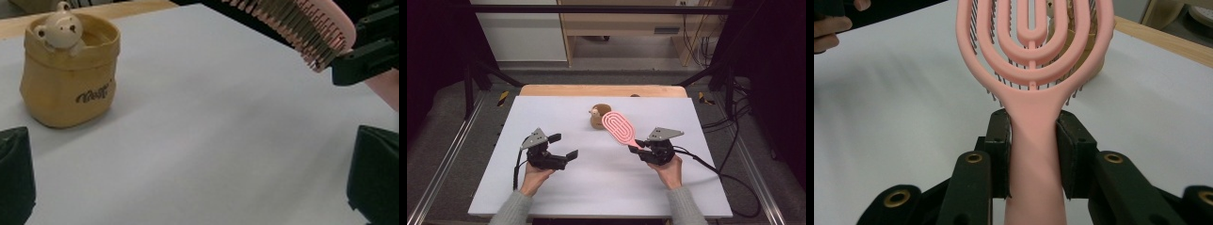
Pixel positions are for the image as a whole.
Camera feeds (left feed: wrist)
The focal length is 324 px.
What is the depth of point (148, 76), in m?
0.387
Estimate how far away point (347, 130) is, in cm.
37.8
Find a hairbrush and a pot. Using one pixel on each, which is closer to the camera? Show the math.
Hairbrush: pixel (273, 2), depth ~ 19.3 cm
Pot: pixel (69, 73), depth ~ 25.2 cm
Comparison: 19.3 < 25.2
Closer: hairbrush
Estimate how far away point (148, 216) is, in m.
0.230
